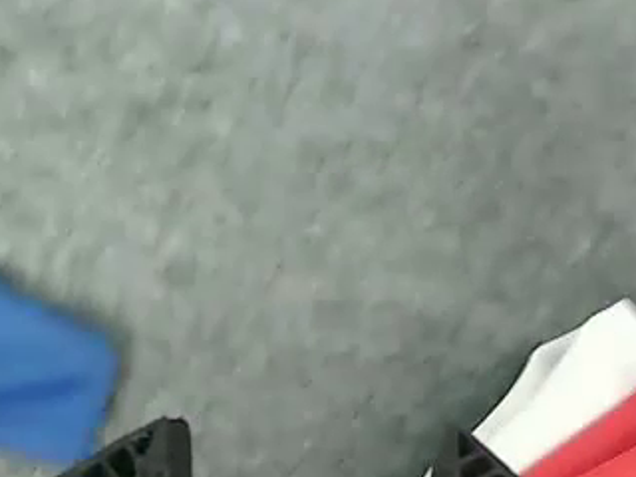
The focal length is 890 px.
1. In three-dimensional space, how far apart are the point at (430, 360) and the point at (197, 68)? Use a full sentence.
Going straight from the point at (430, 360) to the point at (197, 68) covers 117 mm.
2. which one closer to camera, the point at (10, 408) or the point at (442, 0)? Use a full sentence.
In the comparison between the point at (10, 408) and the point at (442, 0), the closer to the camera is the point at (10, 408).
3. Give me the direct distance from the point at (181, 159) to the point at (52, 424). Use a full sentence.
The segment joining the point at (181, 159) and the point at (52, 424) has a length of 87 mm.
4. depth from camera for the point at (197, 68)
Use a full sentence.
The distance between the lens and the point at (197, 68) is 268 mm.
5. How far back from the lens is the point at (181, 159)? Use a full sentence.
The z-distance from the camera to the point at (181, 159) is 268 mm.
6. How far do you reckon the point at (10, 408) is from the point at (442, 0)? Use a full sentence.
The segment joining the point at (10, 408) and the point at (442, 0) has a length of 178 mm.
